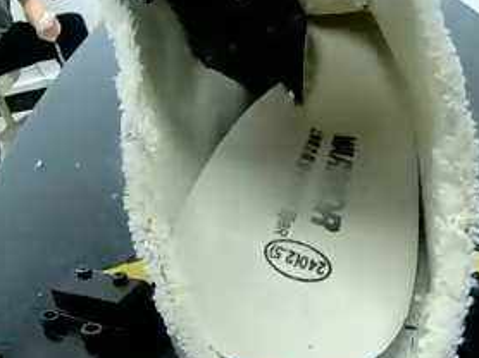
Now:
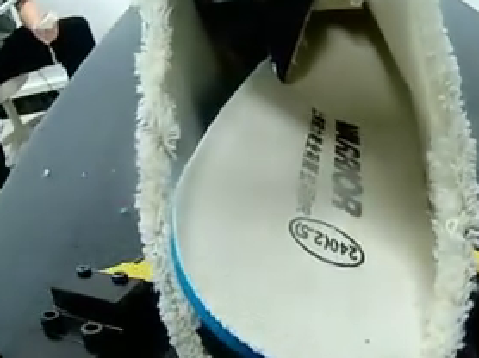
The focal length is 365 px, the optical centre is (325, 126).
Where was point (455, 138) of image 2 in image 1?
moved
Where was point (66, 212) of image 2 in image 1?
[54, 212]
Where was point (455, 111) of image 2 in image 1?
moved
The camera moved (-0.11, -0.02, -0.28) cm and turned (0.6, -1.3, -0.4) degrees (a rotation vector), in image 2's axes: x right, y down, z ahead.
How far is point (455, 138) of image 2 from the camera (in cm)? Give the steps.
In image 1: it moved, so can't triangulate
Depth: about 8.1 cm
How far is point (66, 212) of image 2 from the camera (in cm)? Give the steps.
In image 1: (54, 212)
Lens distortion: too large to triangulate
Depth: about 13.7 cm
